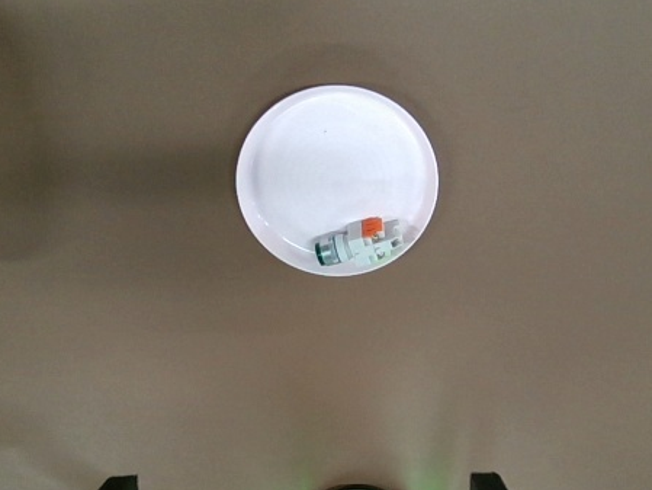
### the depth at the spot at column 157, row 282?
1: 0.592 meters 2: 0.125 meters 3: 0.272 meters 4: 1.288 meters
1

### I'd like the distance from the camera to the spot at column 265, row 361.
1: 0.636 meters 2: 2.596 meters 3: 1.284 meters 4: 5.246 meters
1

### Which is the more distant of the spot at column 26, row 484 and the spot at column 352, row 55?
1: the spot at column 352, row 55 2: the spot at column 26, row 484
2

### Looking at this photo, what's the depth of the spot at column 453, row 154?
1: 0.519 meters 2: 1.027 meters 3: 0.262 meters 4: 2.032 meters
1

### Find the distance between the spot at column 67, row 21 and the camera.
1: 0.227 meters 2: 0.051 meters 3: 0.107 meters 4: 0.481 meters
4

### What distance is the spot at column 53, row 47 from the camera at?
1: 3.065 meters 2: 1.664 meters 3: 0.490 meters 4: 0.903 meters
3

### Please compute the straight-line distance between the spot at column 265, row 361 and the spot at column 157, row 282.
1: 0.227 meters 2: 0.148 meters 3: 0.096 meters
2

